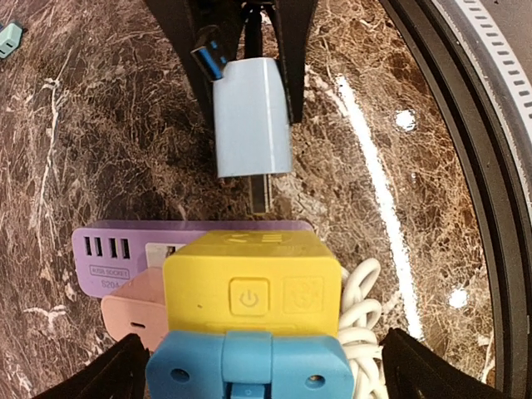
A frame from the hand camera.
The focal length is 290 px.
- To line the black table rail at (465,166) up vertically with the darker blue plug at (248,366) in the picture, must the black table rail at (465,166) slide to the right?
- no
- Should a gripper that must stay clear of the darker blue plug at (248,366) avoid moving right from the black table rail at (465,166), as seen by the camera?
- no
